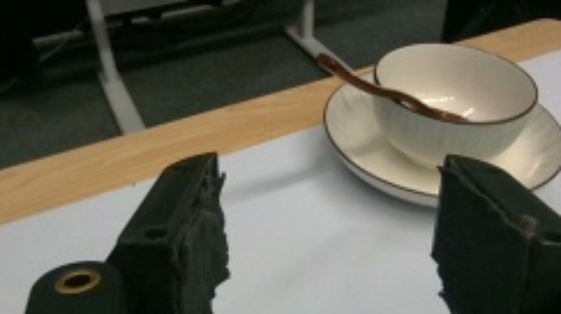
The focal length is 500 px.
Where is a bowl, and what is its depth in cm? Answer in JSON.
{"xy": [469, 81], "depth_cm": 39.6}
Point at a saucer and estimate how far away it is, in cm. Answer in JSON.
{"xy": [534, 160], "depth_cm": 36.7}
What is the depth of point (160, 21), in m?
2.137
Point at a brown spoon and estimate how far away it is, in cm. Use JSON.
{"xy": [405, 100], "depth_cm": 33.1}
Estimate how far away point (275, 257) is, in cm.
32.5
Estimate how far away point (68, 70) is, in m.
1.824
